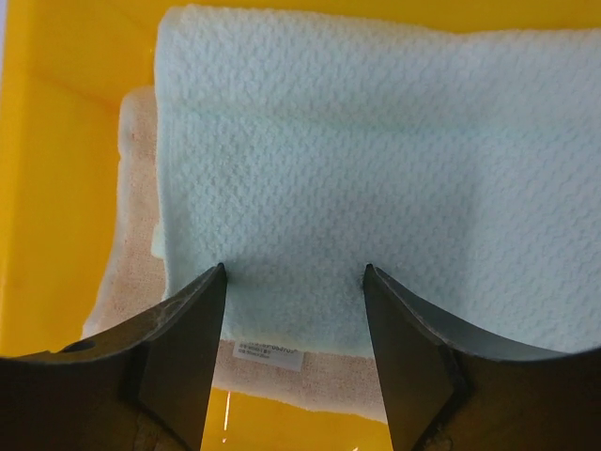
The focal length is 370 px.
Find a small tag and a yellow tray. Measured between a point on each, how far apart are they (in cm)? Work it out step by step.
Small tag: at (288, 359), depth: about 15.1 cm
Yellow tray: at (76, 55), depth: about 13.4 cm
Difference in the image plane: about 14.1 cm
Depth difference = 15.1 - 13.4 = 1.7 cm
Straight-line distance = sqrt(difference in the image plane^2 + depth difference^2) = sqrt(14.1^2 + 1.7^2) = 14.2 cm
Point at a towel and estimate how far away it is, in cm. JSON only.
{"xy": [331, 145], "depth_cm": 13.7}
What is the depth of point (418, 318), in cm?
9.2
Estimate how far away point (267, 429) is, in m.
0.170
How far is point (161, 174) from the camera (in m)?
0.140
